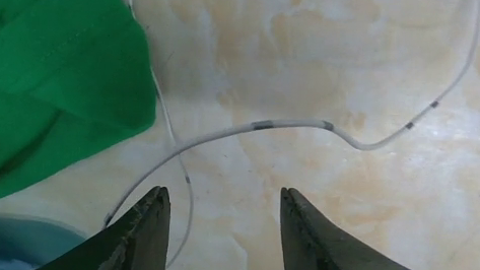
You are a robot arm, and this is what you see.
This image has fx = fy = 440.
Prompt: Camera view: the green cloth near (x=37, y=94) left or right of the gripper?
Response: left

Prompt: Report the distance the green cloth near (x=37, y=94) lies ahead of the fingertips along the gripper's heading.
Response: 31 mm

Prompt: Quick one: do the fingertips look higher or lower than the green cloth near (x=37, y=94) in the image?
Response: lower

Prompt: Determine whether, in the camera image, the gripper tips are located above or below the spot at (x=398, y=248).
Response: above

